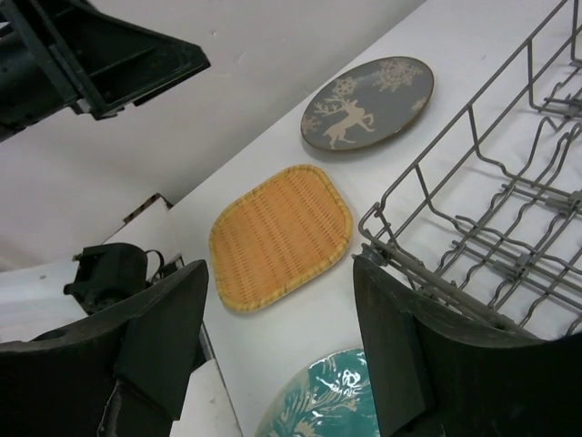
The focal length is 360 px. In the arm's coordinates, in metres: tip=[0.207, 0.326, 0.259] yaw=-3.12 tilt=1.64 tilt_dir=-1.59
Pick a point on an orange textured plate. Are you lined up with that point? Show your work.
Orange textured plate: at (287, 229)
Spot straight below the gripper: (413, 418)
Error right in the image ≈ -0.108 m
Error up in the image ≈ 0.242 m
Image right, in the arm's axes = (cos(yaw), sin(yaw)) = (cos(-3.12), sin(-3.12)) = (-1.000, -0.022)
Image up, in the arm's axes = (-sin(yaw), cos(yaw)) = (0.022, -1.000)
Move = error right * image right + error up * image up = -0.108 * (-1.000, -0.022) + 0.242 * (0.022, -1.000) = (0.113, -0.240) m
Target = tip + move = (0.207, 0.326) + (0.113, -0.240) = (0.320, 0.086) m
Distance to move = sqrt(0.113^2 + (-0.240)^2) = 0.265 m
Lined up (within 0.02 m)? 0.265 >= 0.02, so no
